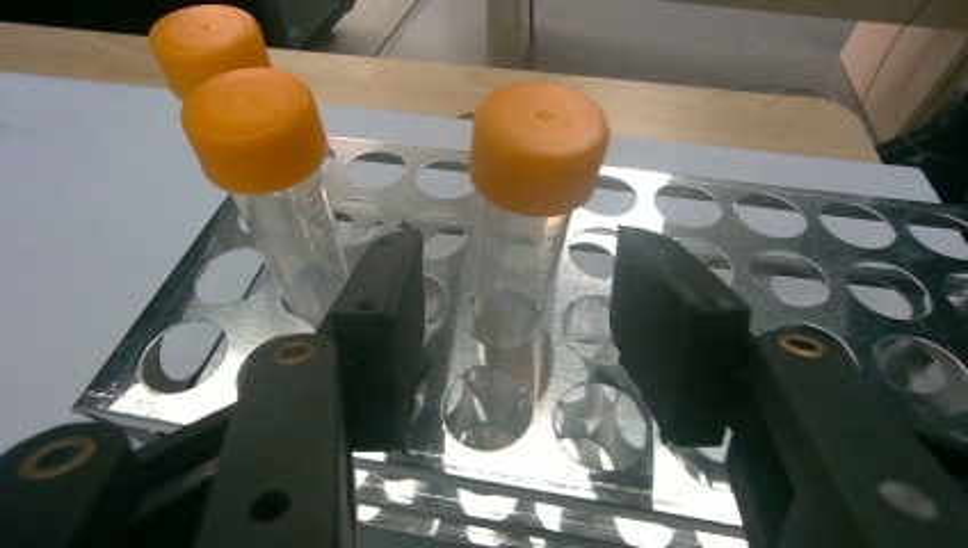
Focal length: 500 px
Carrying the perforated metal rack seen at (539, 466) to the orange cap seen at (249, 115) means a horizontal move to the left in the frame.
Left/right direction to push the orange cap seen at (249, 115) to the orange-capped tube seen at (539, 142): right.
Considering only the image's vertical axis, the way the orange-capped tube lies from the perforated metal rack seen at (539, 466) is up.
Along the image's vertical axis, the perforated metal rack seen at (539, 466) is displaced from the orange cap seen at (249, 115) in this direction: down.
